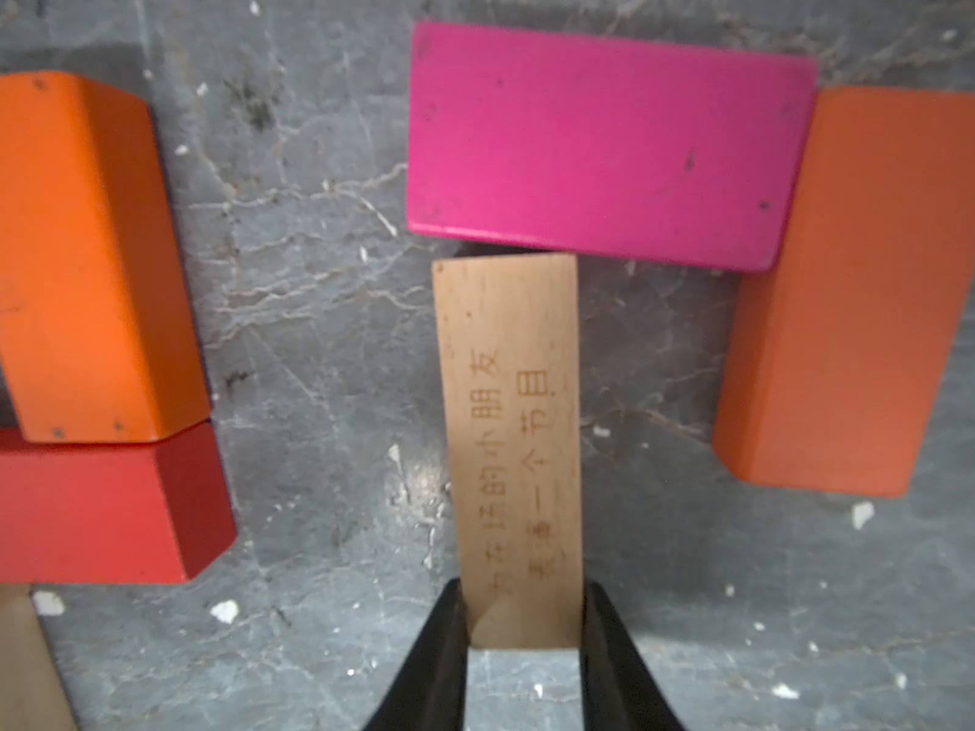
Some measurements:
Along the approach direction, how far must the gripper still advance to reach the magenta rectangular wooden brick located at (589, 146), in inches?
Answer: Along the gripper's pointing direction, the magenta rectangular wooden brick located at (589, 146) lies ahead of the fingertips by 0.4 in.
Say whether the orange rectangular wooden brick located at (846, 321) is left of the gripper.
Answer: no
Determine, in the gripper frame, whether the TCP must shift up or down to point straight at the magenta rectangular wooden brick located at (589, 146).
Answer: For pointing at the magenta rectangular wooden brick located at (589, 146), the required vertical shift in the gripper's frame is up.
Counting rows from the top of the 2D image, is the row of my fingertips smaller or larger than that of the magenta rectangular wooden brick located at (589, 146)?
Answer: The row number is larger for the fingertips.
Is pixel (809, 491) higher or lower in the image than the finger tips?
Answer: In the image, pixel (809, 491) appears higher than the finger tips.
